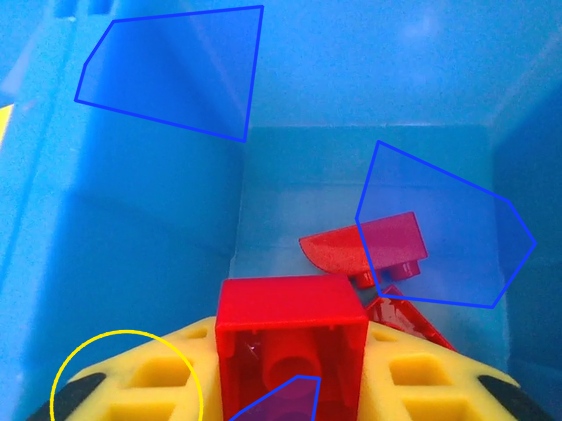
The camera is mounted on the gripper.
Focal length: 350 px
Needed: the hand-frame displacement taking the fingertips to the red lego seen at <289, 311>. I'd say 0.0 cm left, 2.3 cm up and 1.5 cm back.
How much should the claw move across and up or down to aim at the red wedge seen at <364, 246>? 2.9 cm right and 0.1 cm up to line up with the red wedge seen at <364, 246>.
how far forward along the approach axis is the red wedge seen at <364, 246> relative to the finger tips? Around 4.8 cm to go.
